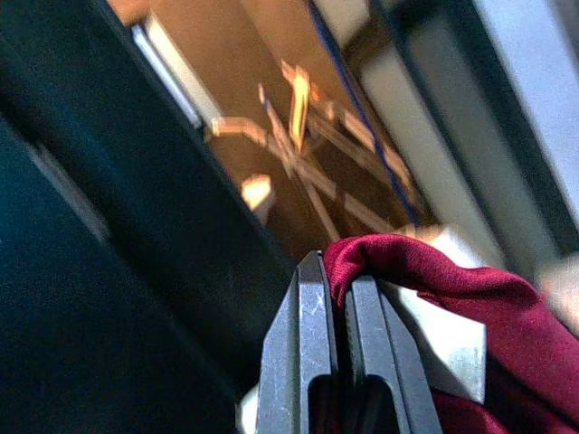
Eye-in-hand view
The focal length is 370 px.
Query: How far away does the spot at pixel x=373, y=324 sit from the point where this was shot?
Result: 3 in
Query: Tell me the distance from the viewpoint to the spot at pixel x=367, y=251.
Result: 4 in
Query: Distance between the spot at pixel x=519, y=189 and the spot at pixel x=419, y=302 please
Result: 36 in
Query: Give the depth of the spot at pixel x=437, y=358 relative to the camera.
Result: 3 in
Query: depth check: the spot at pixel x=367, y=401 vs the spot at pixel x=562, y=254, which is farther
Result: The spot at pixel x=562, y=254
